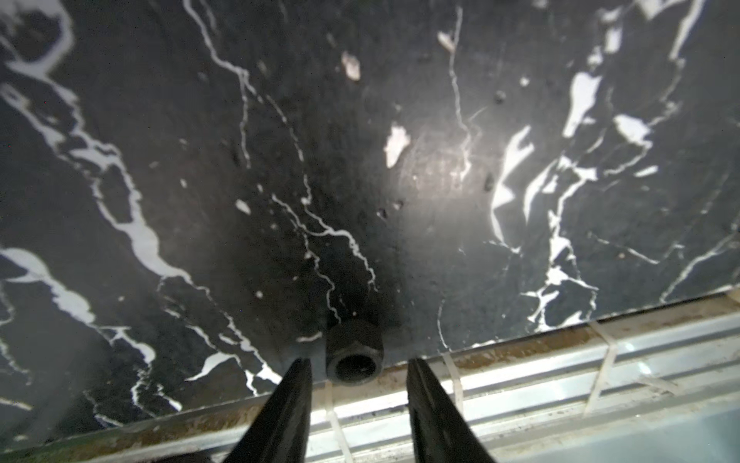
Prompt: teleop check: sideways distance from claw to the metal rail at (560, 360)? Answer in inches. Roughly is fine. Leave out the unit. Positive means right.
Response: +4

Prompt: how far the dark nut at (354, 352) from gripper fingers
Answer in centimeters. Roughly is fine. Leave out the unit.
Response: 1

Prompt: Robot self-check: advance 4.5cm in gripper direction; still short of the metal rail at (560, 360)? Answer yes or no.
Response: no

